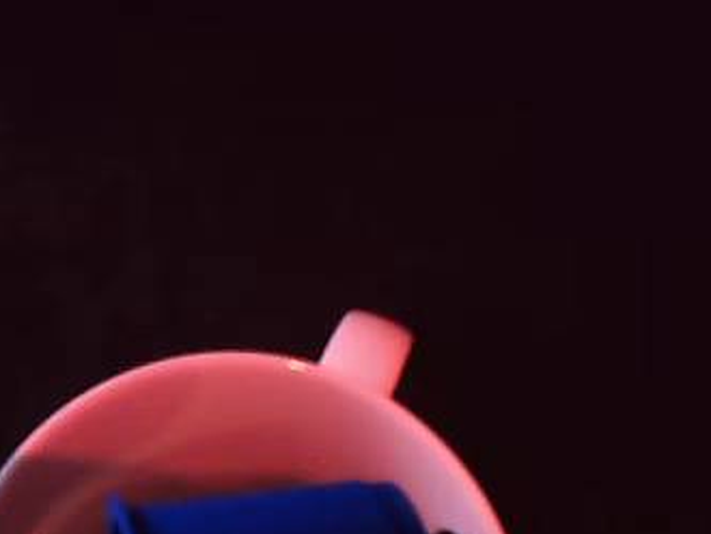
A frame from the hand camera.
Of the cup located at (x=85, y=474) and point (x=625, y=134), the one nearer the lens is the cup located at (x=85, y=474).
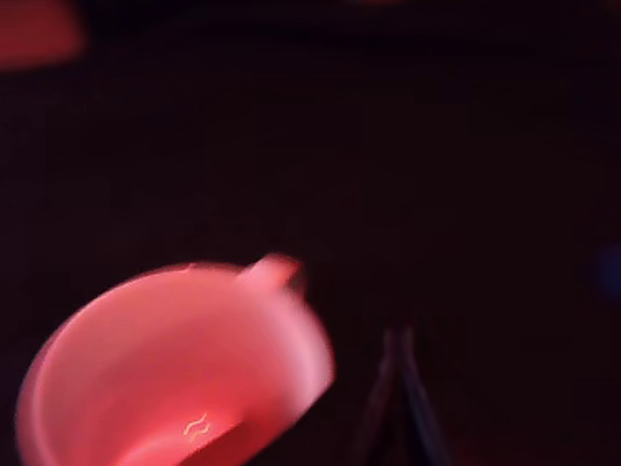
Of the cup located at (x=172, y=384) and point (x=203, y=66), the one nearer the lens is the cup located at (x=172, y=384).
